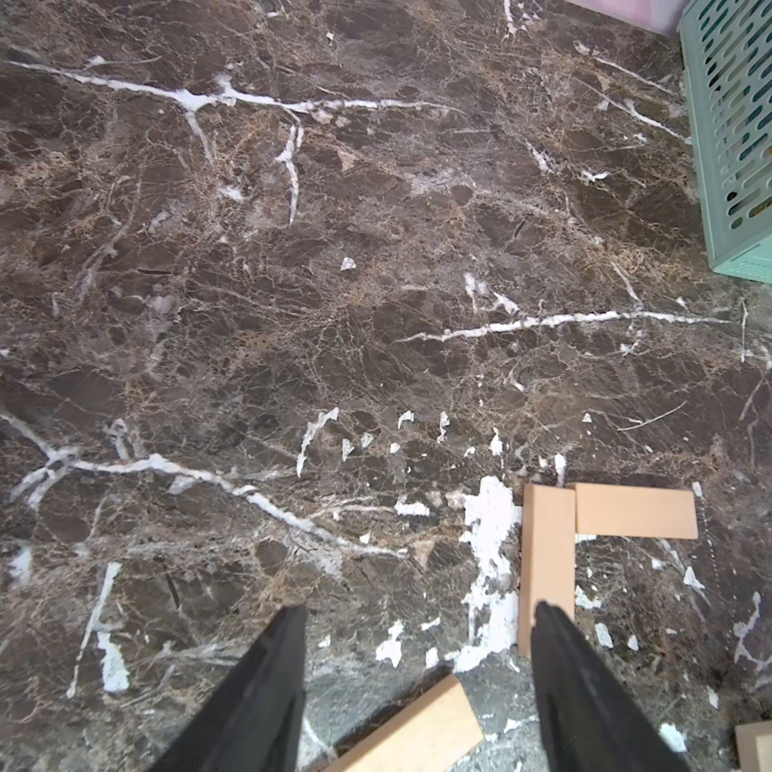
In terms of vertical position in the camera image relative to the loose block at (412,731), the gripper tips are further up.
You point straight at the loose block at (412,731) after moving 0 centimeters left and 15 centimeters down.
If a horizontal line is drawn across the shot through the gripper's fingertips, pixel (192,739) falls below it.
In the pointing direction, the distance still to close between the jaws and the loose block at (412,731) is 6 centimeters.
